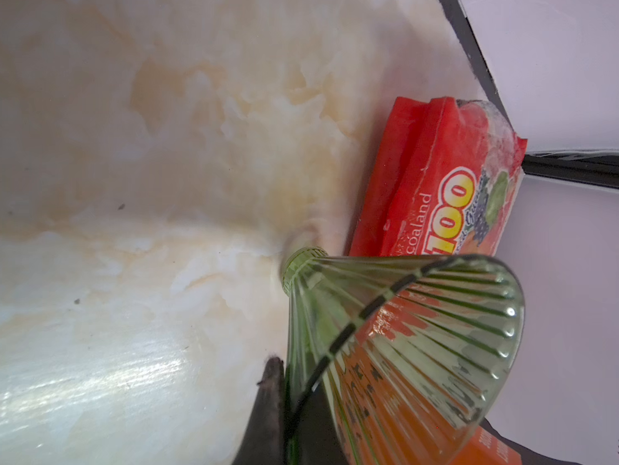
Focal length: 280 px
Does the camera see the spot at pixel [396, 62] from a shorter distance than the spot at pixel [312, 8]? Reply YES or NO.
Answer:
NO
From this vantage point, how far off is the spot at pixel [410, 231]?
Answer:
roughly 0.158 metres
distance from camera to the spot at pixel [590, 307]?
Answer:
roughly 0.538 metres
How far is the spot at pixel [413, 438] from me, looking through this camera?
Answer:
roughly 0.126 metres
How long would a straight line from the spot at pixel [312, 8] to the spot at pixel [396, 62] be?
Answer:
roughly 0.073 metres
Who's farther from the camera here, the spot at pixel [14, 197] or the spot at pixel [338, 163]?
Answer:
the spot at pixel [338, 163]
